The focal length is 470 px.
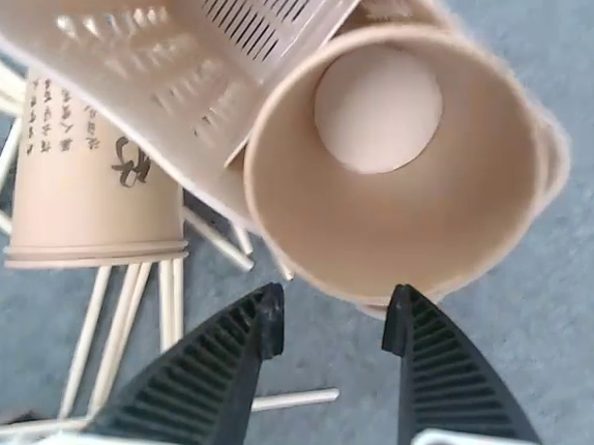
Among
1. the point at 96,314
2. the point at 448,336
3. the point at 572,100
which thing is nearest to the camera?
the point at 448,336

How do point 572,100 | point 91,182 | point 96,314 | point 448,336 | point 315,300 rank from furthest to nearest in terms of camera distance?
1. point 572,100
2. point 315,300
3. point 96,314
4. point 91,182
5. point 448,336

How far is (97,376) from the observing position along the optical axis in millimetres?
266

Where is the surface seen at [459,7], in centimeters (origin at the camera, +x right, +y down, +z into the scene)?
(10.4, -13.7, 29.4)

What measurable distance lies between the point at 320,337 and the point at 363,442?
3.18 inches

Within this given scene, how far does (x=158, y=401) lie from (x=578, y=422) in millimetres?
379

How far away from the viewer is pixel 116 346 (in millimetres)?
265

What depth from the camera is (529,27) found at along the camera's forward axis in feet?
1.006

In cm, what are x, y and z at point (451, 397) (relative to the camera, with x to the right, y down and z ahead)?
(3.0, 3.3, 8.8)

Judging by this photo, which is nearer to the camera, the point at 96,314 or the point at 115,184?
the point at 115,184

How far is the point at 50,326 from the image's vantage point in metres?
0.261

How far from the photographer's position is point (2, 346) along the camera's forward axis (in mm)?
256

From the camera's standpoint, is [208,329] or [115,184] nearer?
[208,329]

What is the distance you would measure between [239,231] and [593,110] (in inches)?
10.43

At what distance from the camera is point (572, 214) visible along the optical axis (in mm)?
331

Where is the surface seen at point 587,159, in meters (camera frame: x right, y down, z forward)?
(0.210, -0.045, 0.329)

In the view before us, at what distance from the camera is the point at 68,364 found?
10.42 inches

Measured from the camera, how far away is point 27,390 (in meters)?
0.261

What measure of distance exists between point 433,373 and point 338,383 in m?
0.220

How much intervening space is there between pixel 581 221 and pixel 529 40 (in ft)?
0.442

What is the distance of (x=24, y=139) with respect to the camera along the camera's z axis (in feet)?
0.641

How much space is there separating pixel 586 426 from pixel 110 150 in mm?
390
